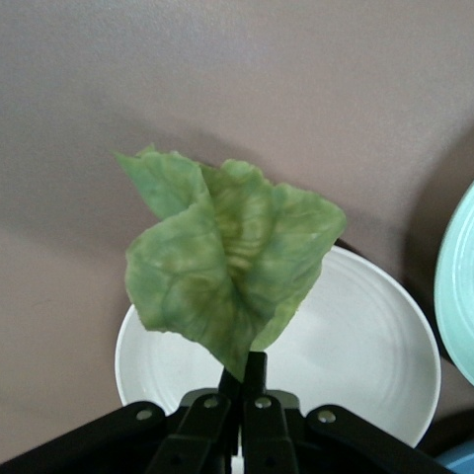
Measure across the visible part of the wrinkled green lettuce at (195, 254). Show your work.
True size: about 7.3 cm
Edges: (154, 330), (246, 163)
Size in pixels = sqrt((246 - 154)^2 + (330 - 163)^2) = 191 px
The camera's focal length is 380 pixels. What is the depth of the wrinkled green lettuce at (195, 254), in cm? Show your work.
Distance = focal length * true size / size in pixels = 380 * 7.3 / 191 = 14.5 cm
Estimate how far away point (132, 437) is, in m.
0.102
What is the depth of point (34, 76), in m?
0.208
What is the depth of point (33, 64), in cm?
20.6
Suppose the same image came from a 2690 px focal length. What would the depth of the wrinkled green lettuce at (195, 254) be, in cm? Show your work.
Distance = focal length * true size / size in pixels = 2690 * 7.3 / 191 = 102.8 cm
